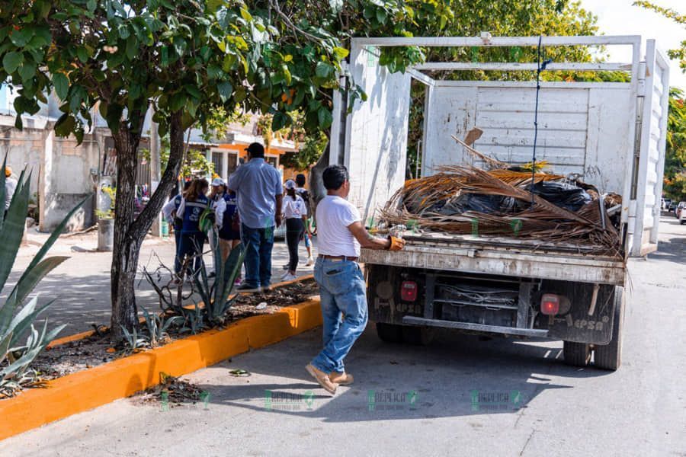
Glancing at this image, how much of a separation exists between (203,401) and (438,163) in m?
4.73

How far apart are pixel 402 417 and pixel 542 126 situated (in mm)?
4668

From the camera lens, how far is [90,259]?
43.2ft

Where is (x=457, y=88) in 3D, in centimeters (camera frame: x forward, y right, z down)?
(888, 136, -166)

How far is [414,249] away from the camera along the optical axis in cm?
610

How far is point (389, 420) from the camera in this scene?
490 cm

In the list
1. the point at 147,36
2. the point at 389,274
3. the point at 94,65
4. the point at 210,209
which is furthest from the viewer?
the point at 210,209

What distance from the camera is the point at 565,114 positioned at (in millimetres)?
8406

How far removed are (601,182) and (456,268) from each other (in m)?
3.08

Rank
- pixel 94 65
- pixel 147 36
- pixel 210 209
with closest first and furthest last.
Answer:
pixel 147 36
pixel 94 65
pixel 210 209

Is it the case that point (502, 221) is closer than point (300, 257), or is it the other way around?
point (502, 221)

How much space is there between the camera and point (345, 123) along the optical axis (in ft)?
22.1

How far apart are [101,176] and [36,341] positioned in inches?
571

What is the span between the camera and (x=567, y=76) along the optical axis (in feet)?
45.6

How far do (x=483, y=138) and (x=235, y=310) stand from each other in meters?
3.56

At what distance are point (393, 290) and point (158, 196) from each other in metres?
2.14

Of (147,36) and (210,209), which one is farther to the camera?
(210,209)

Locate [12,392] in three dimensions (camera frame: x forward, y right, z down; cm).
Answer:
(447, -198, 98)

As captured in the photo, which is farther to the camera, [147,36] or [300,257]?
[300,257]

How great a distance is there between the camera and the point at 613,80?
14.1 m

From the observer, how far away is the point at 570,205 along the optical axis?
7.01 m

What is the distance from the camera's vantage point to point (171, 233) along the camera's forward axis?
18750 mm

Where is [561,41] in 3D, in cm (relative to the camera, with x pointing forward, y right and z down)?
(631, 185, -158)
